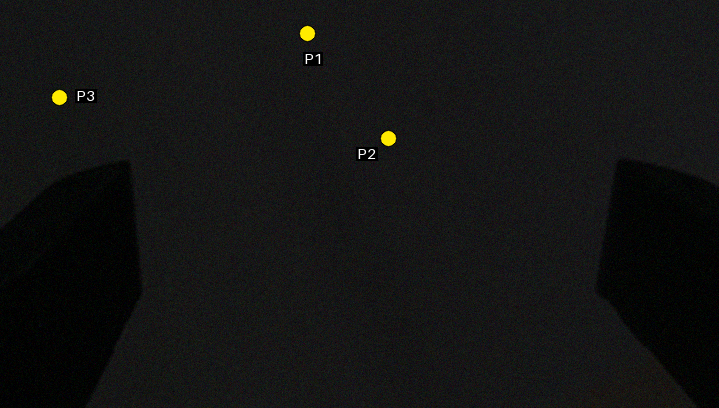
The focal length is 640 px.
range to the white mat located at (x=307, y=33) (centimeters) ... 23
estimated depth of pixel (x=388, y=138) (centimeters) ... 23
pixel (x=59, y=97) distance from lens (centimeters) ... 22
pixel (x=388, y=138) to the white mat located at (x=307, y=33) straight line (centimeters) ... 5
